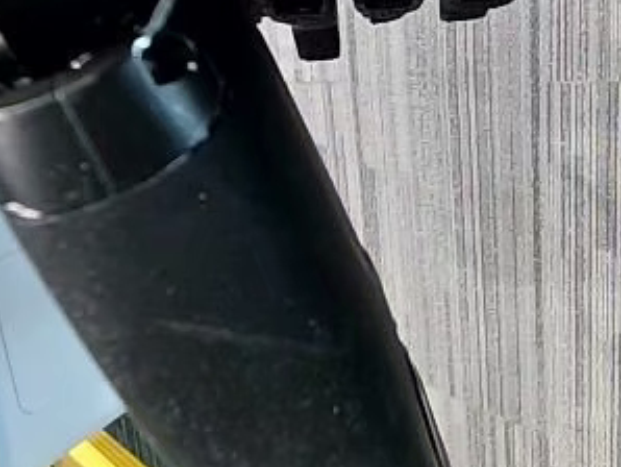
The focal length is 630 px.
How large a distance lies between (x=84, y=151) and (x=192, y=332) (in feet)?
0.09

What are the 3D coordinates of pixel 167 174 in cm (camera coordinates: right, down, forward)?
(-1.7, -0.7, 7.3)

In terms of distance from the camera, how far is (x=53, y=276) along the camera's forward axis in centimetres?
8.0

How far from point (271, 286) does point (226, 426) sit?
0.072ft

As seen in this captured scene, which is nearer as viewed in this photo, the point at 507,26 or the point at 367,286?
the point at 367,286

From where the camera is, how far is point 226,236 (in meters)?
0.08

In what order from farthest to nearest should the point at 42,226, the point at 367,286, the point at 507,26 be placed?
the point at 507,26
the point at 367,286
the point at 42,226

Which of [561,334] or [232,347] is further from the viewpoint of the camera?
[561,334]

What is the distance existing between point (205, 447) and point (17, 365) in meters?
0.94

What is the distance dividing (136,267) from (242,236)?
13mm

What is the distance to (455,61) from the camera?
732 mm

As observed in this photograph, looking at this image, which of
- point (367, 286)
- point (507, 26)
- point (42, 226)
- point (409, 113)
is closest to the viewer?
point (42, 226)

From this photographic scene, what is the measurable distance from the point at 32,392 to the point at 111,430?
59.5cm

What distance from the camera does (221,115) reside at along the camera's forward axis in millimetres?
74

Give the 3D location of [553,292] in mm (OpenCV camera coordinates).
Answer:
(280, 66, 742)

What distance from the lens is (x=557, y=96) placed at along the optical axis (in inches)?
25.72

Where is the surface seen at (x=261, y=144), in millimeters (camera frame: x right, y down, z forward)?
(-6, -11, 78)

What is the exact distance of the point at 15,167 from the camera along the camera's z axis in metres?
0.07

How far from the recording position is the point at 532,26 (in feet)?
2.12

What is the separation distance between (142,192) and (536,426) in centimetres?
84.5

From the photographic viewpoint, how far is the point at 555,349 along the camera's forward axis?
766mm

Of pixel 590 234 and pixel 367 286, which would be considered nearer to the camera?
pixel 367 286

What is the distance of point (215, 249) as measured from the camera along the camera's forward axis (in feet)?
0.26
